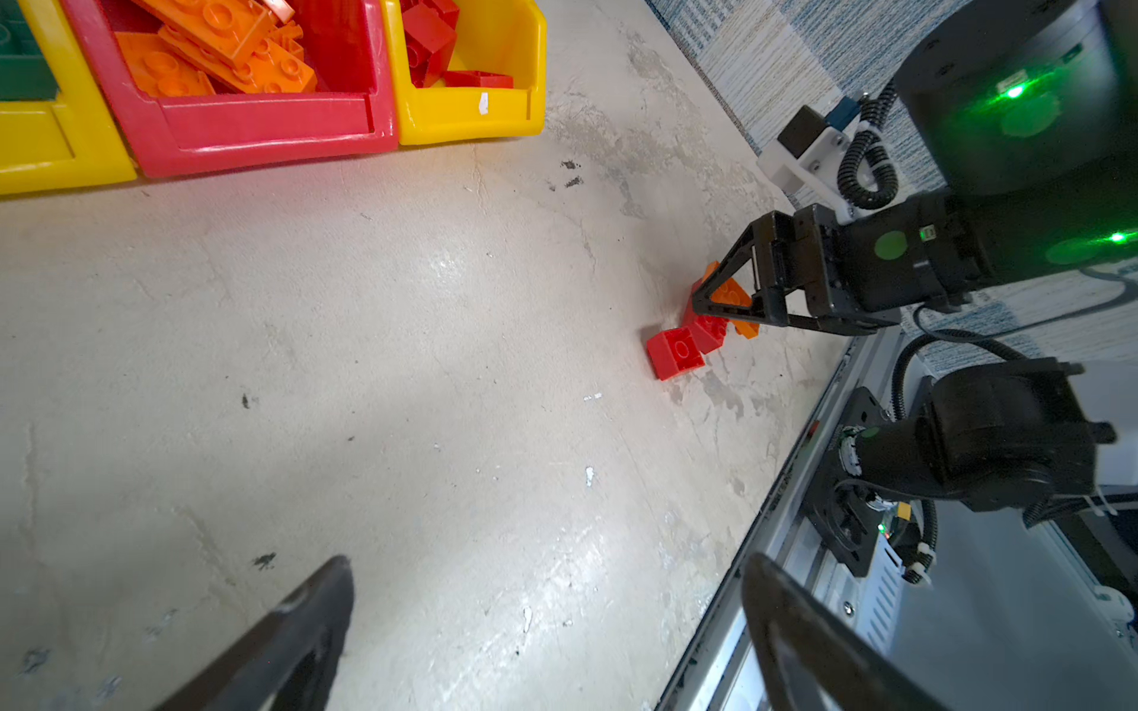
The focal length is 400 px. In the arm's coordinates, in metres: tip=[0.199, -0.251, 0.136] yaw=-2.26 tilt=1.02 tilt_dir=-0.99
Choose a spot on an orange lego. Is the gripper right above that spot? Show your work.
Orange lego: at (163, 75)
Where the gripper would land: (429, 572)
Error right in the picture ≈ -0.167 m
Error up in the picture ≈ 0.211 m
Picture right, in the arm's axes = (cos(yaw), sin(yaw)) = (cos(-2.26), sin(-2.26)) = (-0.636, -0.772)
Picture up, in the arm's axes = (-sin(yaw), cos(yaw)) = (0.772, -0.636)
Move = error right * picture right + error up * picture up = -0.167 * (-0.636, -0.772) + 0.211 * (0.772, -0.636) = (0.269, -0.005) m
Target = tip + move = (0.199, -0.251) + (0.269, -0.005) = (0.468, -0.256) m
Length of the move = sqrt(0.269^2 + (-0.005)^2) = 0.269 m
Lined up (within 0.02 m)? 0.269 >= 0.02, so no
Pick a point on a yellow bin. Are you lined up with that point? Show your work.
Yellow bin: at (499, 45)
Where the gripper would land: (429, 572)
Error right in the picture ≈ 0.000 m
Error up in the picture ≈ 0.330 m
Picture right, in the arm's axes = (cos(yaw), sin(yaw)) = (cos(-2.26), sin(-2.26)) = (-0.636, -0.772)
Picture up, in the arm's axes = (-sin(yaw), cos(yaw)) = (0.772, -0.636)
Move = error right * picture right + error up * picture up = 0.000 * (-0.636, -0.772) + 0.330 * (0.772, -0.636) = (0.255, -0.210) m
Target = tip + move = (0.199, -0.251) + (0.255, -0.210) = (0.454, -0.461) m
Length of the move = sqrt(0.255^2 + (-0.210)^2) = 0.330 m
Lined up (within 0.02 m)? 0.330 >= 0.02, so no
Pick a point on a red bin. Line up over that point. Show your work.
Red bin: at (187, 134)
Where the gripper would land: (429, 572)
Error right in the picture ≈ -0.137 m
Error up in the picture ≈ 0.163 m
Picture right, in the arm's axes = (cos(yaw), sin(yaw)) = (cos(-2.26), sin(-2.26)) = (-0.636, -0.772)
Picture up, in the arm's axes = (-sin(yaw), cos(yaw)) = (0.772, -0.636)
Move = error right * picture right + error up * picture up = -0.137 * (-0.636, -0.772) + 0.163 * (0.772, -0.636) = (0.213, 0.002) m
Target = tip + move = (0.199, -0.251) + (0.213, 0.002) = (0.412, -0.249) m
Length of the move = sqrt(0.213^2 + 0.002^2) = 0.213 m
Already lined up (within 0.02 m)? 0.213 >= 0.02, so no
